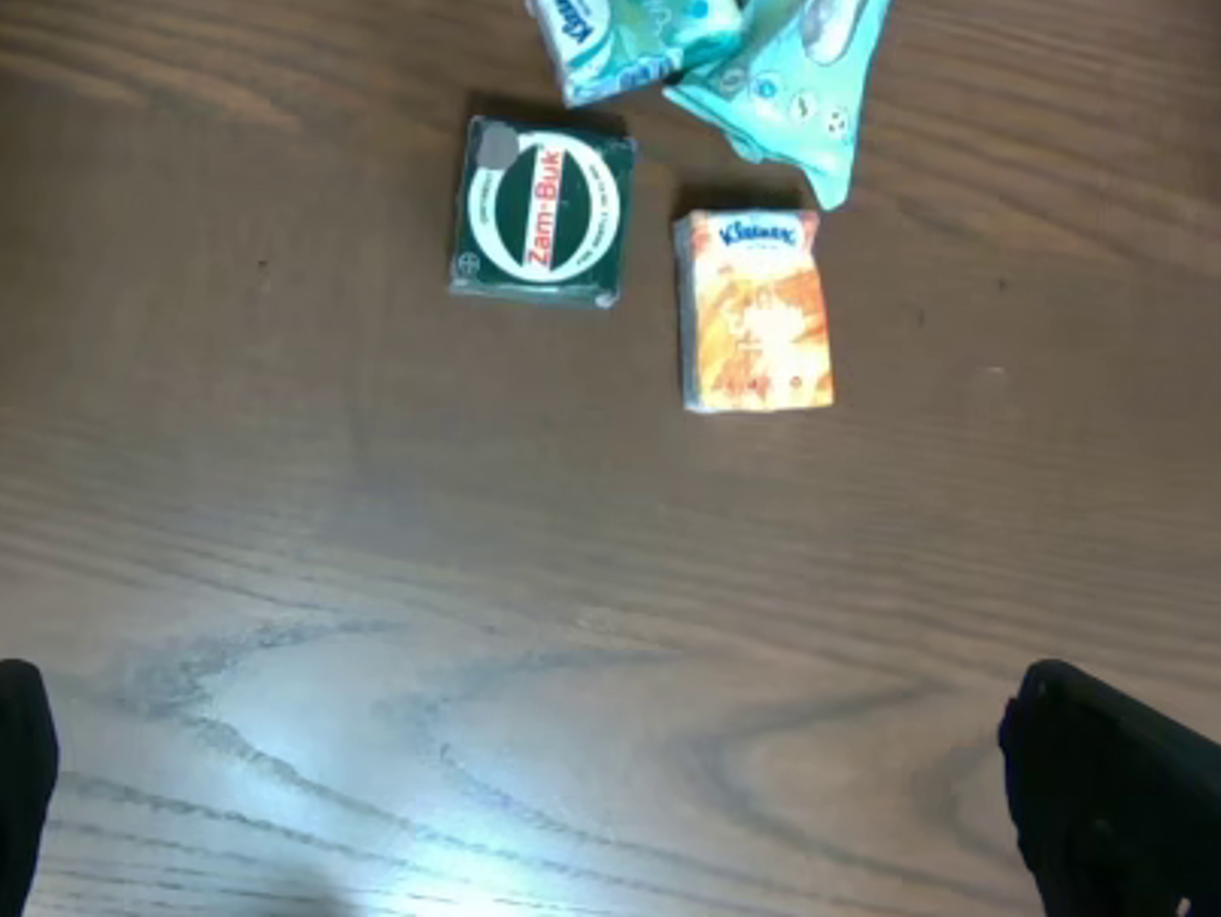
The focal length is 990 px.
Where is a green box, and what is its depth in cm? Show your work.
Position in the image: (551, 174)
Opposite edges: (532, 298), (552, 129)
Apparent size = sqrt((552 - 532)^2 + (298 - 129)^2) = 170 px
Real size: about 6.3 cm
Depth = focal length * real size / apparent size = 990 * 6.3 / 170 = 36.7 cm
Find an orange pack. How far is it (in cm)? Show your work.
Position in the image: (751, 293)
Opposite edges: (748, 210), (760, 407)
Apparent size = sqrt((760 - 748)^2 + (407 - 210)^2) = 197 px
Real size: about 7.2 cm
Depth = focal length * real size / apparent size = 990 * 7.2 / 197 = 36.2 cm
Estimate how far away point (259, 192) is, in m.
0.376
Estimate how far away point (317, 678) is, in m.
0.366
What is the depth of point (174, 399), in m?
0.368
